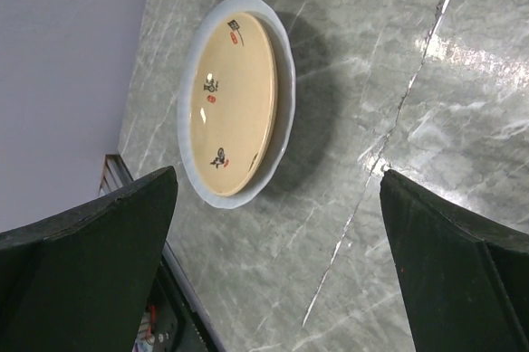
From the gripper's fingertips, is the white fluted round plate at (250, 4) at most 8 centimeters away in a straight line? Return a boolean.
=> False
the move from the white fluted round plate at (250, 4) to the tan-gold plate at (234, 96) in camera left/right, up/down, forward/back? (in centimetres) A rough figure will do. Positive means right and up and forward.
=> -2, -7, +4
